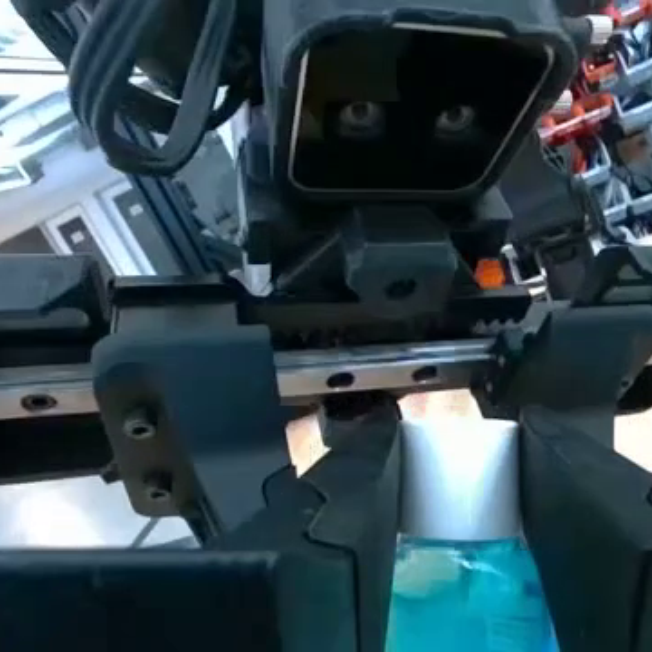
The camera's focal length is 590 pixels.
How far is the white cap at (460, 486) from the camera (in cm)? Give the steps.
Real size ≈ 1.9 cm
Endpoints: (460, 419), (460, 540)
Apparent size = 540 - 419 = 121 px
Depth = focal length · real size / apparent size = 590 · 1.9 / 121 = 9.3 cm
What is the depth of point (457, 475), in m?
0.094
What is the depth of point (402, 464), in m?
0.097
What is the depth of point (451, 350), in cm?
13.6
